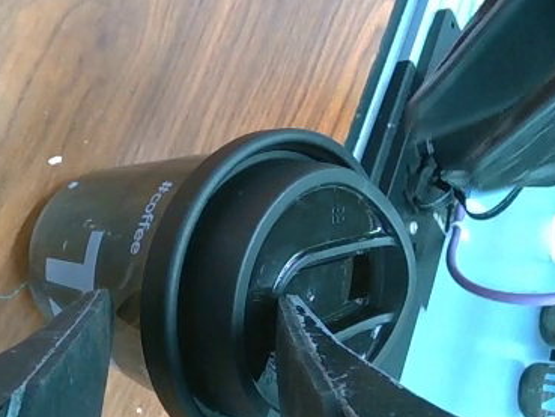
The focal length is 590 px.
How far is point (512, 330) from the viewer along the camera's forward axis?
25.14 inches

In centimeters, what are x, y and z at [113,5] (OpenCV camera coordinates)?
(-6.5, -8.1, 22.8)

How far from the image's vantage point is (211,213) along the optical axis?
0.458 ft

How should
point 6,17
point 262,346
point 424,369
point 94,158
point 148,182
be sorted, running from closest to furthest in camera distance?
point 262,346, point 148,182, point 6,17, point 94,158, point 424,369

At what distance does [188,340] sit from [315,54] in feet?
0.81

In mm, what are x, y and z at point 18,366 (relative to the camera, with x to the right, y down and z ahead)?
(-42, 26, 92)

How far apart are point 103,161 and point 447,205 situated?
31.3 centimetres

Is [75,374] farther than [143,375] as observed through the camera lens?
No

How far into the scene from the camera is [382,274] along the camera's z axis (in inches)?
6.88

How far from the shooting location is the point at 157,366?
0.13 m

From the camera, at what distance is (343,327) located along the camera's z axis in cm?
16.5

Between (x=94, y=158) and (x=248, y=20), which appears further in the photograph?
(x=248, y=20)

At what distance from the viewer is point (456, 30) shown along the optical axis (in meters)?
0.49

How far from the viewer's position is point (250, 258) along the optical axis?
0.430 ft

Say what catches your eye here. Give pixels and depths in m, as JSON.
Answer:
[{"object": "matt black takeout coffee", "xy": [90, 258], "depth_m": 0.161}]

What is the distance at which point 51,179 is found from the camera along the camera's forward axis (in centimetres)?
20.9

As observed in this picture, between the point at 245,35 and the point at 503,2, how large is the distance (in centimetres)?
15.5

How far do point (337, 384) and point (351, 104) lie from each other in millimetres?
307
